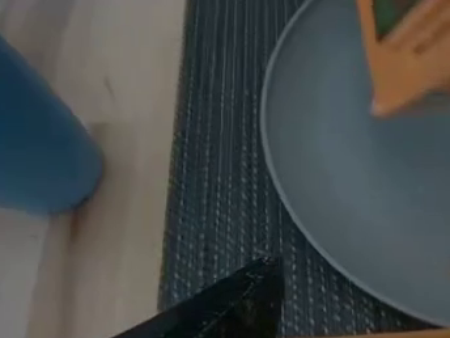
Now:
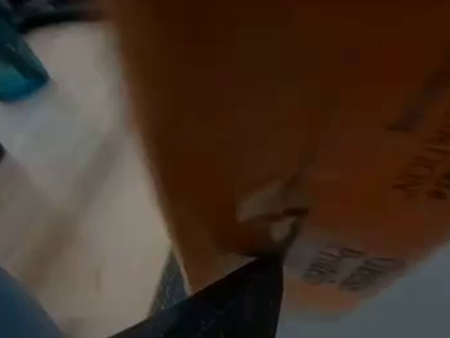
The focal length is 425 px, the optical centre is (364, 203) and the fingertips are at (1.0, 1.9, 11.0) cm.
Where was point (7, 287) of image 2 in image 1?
[36, 80]
